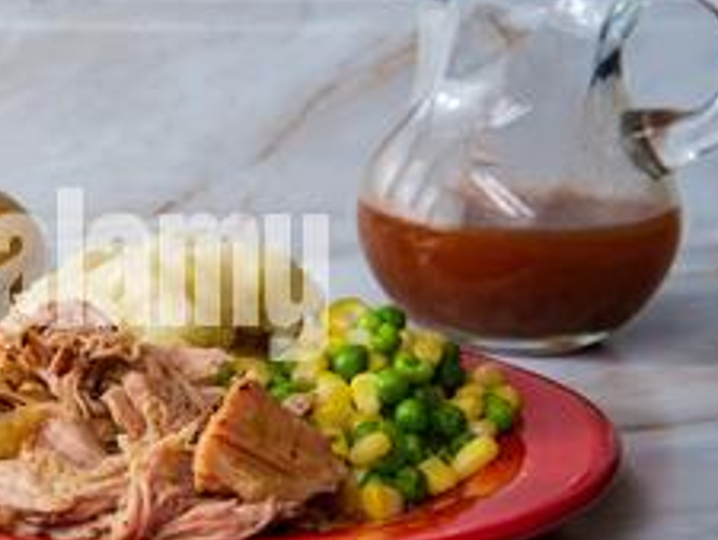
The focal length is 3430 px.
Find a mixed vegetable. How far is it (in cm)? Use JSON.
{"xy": [390, 404], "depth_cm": 98.0}
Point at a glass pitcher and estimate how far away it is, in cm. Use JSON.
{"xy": [540, 145], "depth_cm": 112.7}
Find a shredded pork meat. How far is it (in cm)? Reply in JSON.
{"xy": [84, 439], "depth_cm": 93.8}
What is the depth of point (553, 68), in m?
1.130
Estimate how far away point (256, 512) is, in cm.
90.0
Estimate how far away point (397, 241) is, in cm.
114.3
